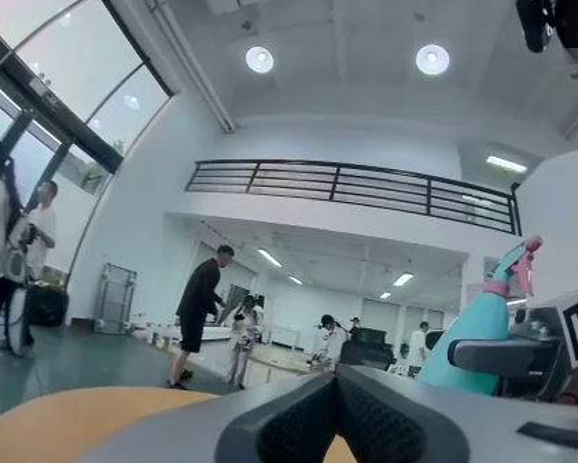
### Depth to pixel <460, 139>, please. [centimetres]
297.9

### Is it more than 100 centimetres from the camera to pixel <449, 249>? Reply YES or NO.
YES

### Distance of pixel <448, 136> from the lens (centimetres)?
305.9

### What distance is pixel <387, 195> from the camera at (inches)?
112.7

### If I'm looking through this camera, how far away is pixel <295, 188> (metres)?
3.230

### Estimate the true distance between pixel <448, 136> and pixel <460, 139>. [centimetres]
25.6

